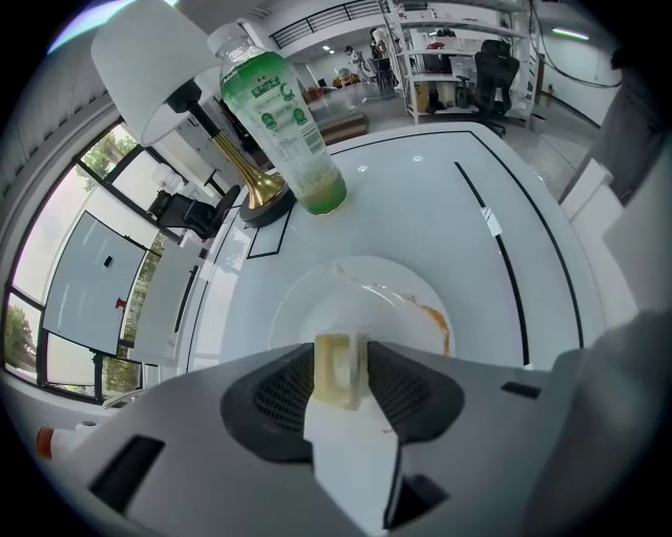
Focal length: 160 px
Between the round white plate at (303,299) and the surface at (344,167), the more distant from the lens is the surface at (344,167).
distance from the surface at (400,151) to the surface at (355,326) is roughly 263 millimeters
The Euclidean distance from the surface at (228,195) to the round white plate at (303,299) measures 1957 millimeters.
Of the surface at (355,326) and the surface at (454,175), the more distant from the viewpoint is the surface at (454,175).
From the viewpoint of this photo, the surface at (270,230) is 235 millimeters away.
